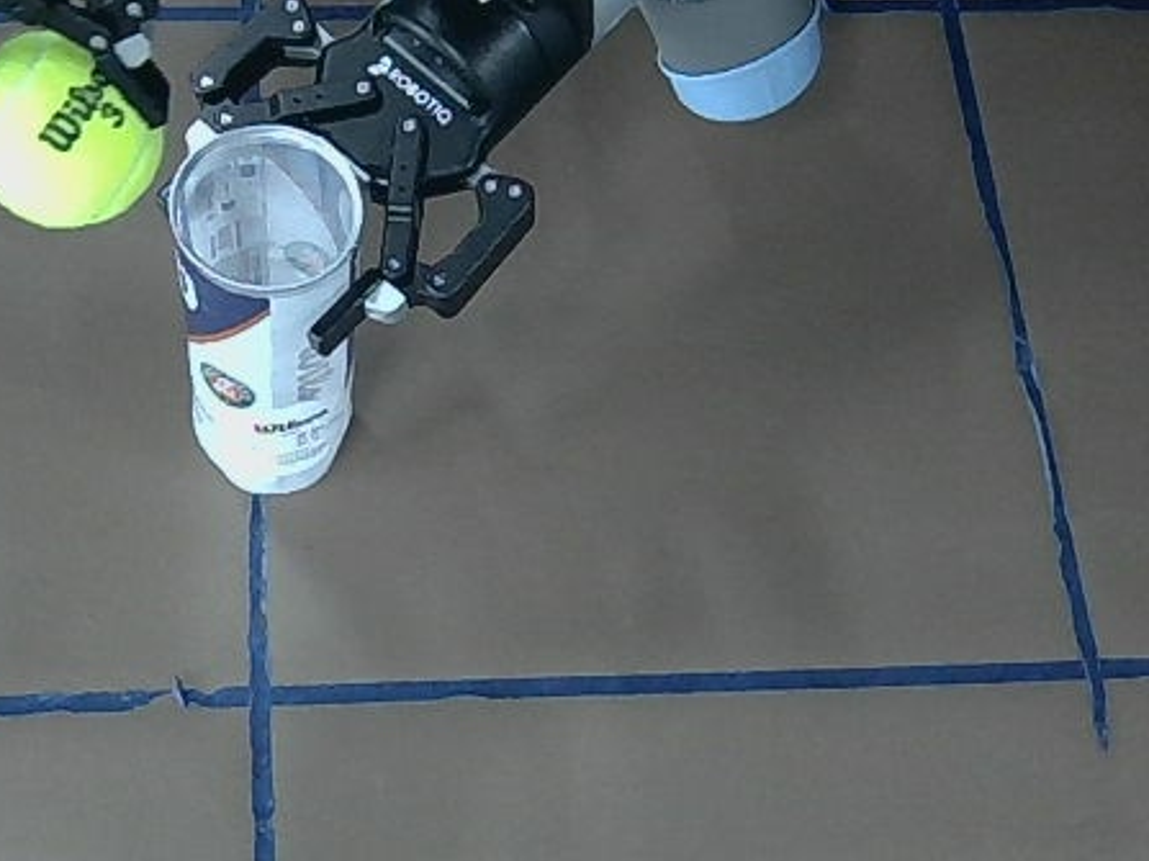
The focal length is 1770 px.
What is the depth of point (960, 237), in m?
0.961
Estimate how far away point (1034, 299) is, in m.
0.946
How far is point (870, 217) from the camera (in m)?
0.962
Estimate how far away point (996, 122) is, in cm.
99.4
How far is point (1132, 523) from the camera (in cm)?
89.0
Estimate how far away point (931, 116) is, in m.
0.989
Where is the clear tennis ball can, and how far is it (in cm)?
(266, 222), 77.2 cm
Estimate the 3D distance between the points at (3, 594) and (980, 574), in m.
0.478
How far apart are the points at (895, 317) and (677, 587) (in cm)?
19.8
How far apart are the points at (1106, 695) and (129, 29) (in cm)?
56.3
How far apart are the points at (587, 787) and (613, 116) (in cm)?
37.8
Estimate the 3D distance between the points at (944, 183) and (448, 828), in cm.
45.4
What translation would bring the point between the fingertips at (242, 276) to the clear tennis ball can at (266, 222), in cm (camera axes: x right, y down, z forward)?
0.6, -3.0, 5.2
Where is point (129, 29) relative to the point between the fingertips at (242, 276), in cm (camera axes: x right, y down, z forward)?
-2.8, -6.8, -12.6
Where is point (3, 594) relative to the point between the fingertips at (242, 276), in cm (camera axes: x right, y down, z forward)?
-12.5, 13.7, 13.0
